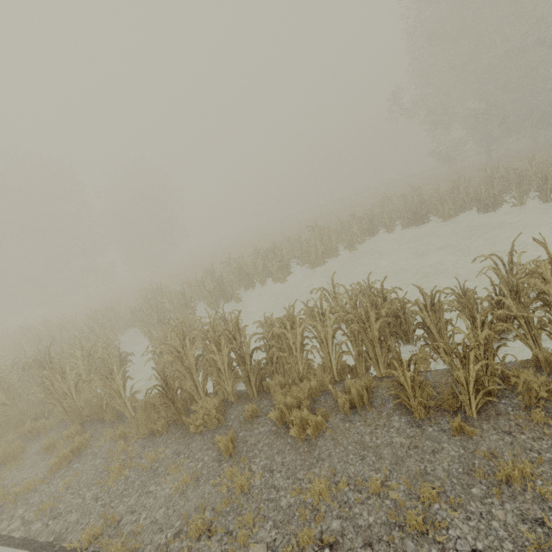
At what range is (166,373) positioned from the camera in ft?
27.0

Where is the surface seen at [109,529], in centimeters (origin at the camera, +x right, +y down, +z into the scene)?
(-245, 372, 405)

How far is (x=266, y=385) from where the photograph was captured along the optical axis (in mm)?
5941

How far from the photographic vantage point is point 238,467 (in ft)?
14.2

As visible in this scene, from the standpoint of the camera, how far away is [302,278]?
15.1m

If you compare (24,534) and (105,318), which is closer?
(24,534)

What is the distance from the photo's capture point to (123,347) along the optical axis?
1342 centimetres

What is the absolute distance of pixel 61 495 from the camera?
4957mm

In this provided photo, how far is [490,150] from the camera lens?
88.3 feet

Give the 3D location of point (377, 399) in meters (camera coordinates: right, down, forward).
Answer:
(1.71, 2.09, 4.66)

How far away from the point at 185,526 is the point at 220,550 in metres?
0.72

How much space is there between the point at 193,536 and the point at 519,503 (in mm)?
3701

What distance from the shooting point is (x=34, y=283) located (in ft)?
95.8

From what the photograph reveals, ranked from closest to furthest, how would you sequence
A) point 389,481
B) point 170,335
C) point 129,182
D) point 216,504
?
point 389,481, point 216,504, point 170,335, point 129,182

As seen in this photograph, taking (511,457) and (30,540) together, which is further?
(30,540)

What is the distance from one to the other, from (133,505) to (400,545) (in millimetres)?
3906

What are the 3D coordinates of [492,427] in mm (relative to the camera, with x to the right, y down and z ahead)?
(2815, 1965, 3582)

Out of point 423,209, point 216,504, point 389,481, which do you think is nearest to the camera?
point 389,481

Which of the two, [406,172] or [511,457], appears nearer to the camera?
[511,457]

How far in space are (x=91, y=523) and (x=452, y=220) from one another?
18633 millimetres

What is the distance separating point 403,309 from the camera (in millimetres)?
5926

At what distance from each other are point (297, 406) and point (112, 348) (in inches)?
370
